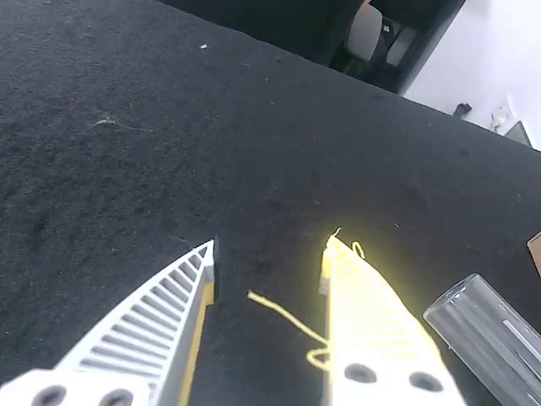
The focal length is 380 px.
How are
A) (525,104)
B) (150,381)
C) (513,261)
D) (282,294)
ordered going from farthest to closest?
(525,104) → (513,261) → (282,294) → (150,381)

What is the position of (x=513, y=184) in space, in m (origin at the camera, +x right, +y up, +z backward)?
(0.249, 0.013, -0.377)

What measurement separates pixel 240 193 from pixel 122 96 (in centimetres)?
12.5

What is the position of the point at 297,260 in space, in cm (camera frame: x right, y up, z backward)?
(2.4, -4.1, -24.7)

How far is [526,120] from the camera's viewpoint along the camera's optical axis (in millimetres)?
1348

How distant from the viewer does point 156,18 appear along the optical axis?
1.275ft

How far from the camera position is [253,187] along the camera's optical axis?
277mm

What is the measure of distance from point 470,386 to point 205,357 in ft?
0.511

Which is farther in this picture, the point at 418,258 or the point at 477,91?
the point at 477,91

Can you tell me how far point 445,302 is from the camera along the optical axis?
226mm

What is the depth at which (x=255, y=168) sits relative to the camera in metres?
0.290

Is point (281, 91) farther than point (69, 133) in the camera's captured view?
Yes

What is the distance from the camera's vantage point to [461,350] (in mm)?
228

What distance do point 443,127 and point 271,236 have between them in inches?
10.55

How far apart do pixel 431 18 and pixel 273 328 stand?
1.448 meters

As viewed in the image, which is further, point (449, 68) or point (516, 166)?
point (449, 68)

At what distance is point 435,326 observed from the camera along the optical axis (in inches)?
9.19

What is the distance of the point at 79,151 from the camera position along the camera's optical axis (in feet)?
0.835

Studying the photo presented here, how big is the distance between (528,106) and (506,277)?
136.6 cm

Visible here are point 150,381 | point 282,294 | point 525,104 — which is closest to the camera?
point 150,381

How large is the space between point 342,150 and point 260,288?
0.532 ft

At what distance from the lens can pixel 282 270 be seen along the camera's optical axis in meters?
0.239

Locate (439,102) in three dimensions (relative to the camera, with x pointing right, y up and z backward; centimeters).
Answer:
(78.5, 41.2, -167.3)
